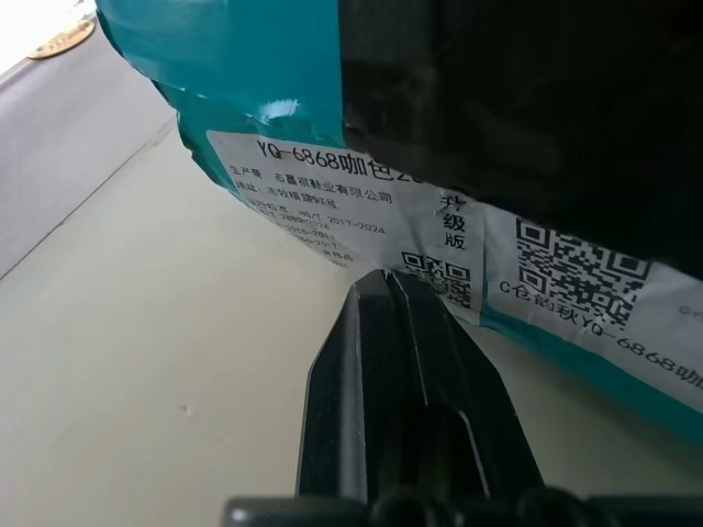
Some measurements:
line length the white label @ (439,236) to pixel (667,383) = 44 millimetres
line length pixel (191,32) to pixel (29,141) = 196 millimetres
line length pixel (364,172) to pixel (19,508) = 120 millimetres
